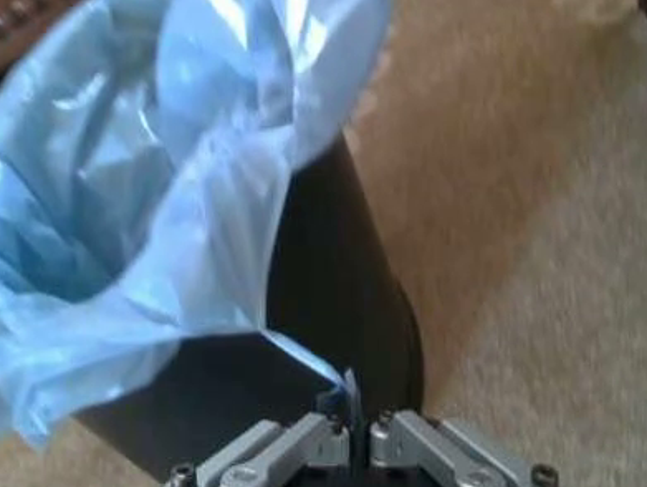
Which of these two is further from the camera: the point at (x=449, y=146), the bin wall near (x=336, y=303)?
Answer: point at (x=449, y=146)
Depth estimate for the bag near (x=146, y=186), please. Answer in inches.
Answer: 12
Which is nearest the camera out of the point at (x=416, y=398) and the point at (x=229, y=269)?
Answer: point at (x=229, y=269)
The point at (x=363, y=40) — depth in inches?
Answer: 10
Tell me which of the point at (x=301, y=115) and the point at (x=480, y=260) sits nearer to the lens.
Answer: point at (x=301, y=115)
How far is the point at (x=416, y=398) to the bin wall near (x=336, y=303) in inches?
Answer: 6
